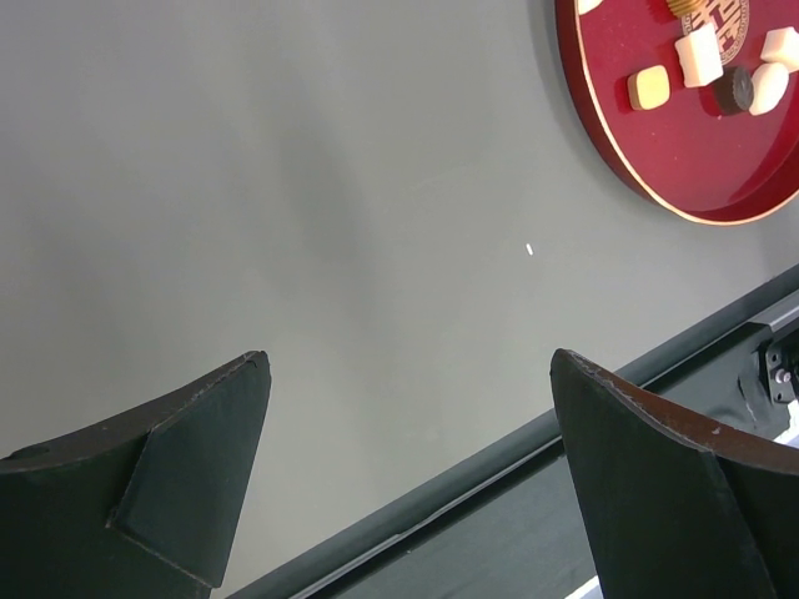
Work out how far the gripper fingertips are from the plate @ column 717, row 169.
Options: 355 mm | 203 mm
355 mm
